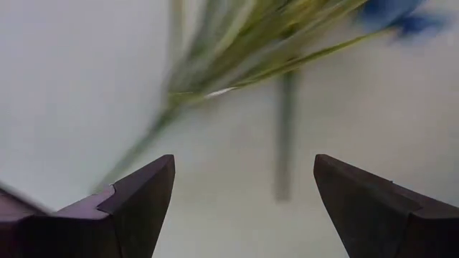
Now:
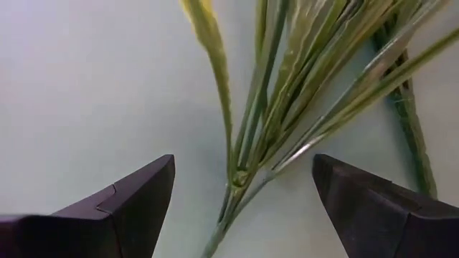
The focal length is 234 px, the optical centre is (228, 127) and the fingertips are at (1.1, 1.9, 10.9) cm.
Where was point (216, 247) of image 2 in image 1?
[146, 147]
